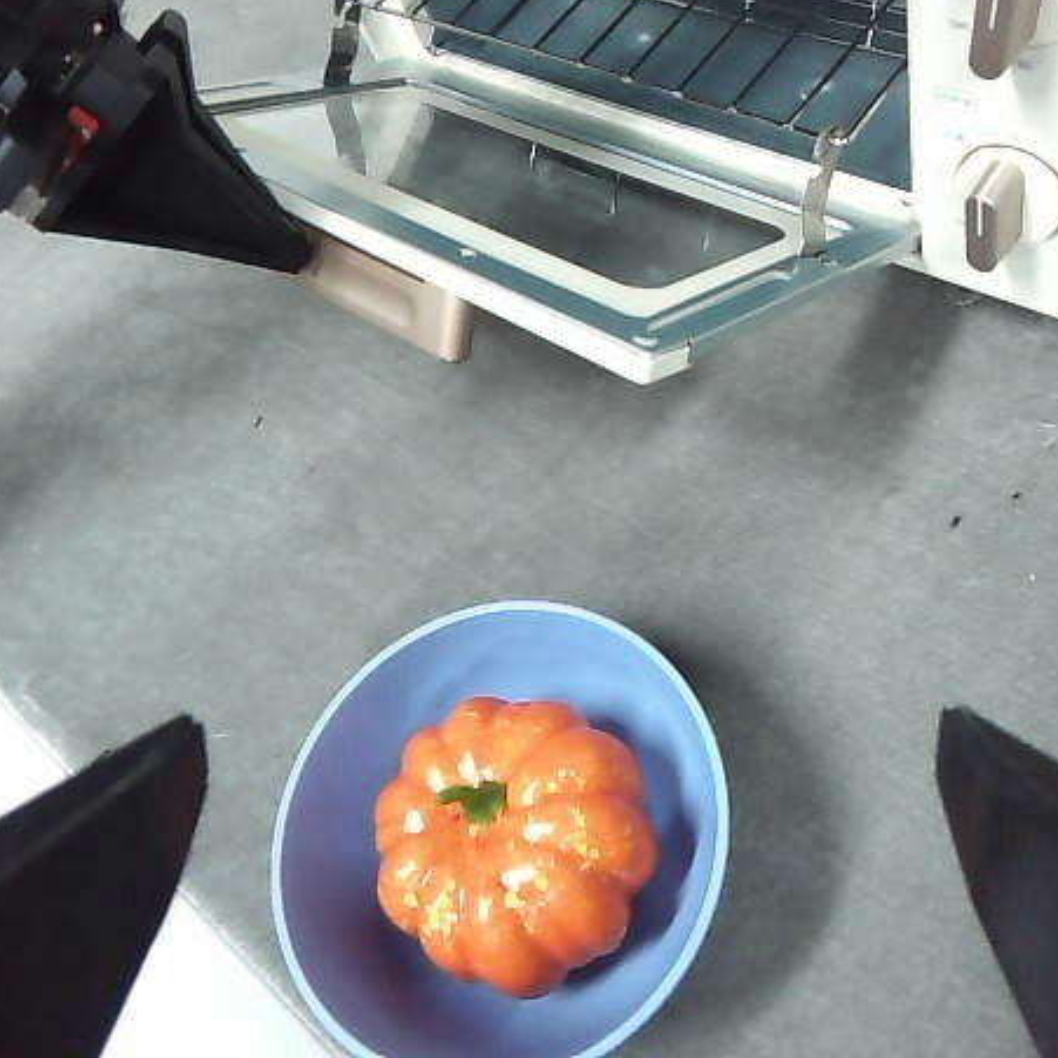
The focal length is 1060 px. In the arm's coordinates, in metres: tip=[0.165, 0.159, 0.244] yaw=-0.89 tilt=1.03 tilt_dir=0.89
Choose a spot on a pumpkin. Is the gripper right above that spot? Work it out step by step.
Pumpkin: pixel (507, 843)
Going straight down, the gripper lands at: (821, 1046)
Offset right in the image ≈ -0.071 m
Offset up in the image ≈ 0.044 m
Image right, in the arm's axes = (cos(yaw), sin(yaw)) = (cos(-0.89), sin(-0.89)) = (0.629, -0.777)
Image up, in the arm's axes = (-sin(yaw), cos(yaw)) = (0.777, 0.629)
Move = offset right × image right + offset up × image up = -0.071 × (0.629, -0.777) + 0.044 × (0.777, 0.629) = (-0.010, 0.083) m
Goal = tip + move = (0.165, 0.159) + (-0.010, 0.083) = (0.155, 0.242) m
Distance to move = √((-0.010)² + 0.083²) = 0.084 m
Lined up (within 0.02 m)? 0.084 ≥ 0.02, so no
